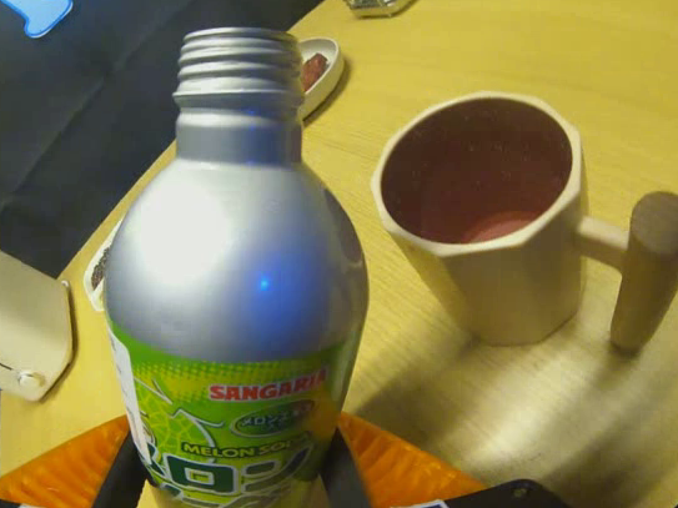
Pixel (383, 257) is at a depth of 26.9 centimeters.
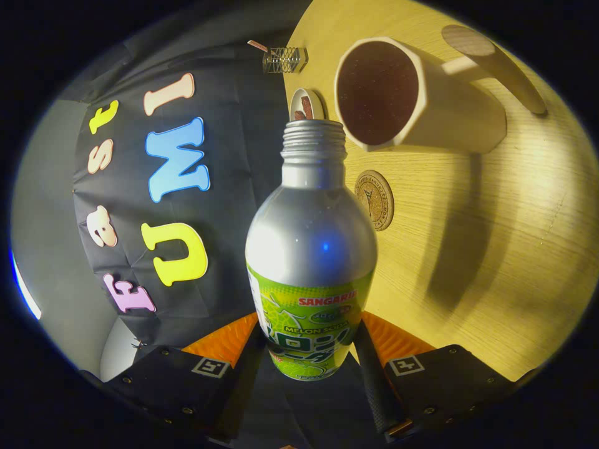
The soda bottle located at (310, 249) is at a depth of 7.6 centimeters.
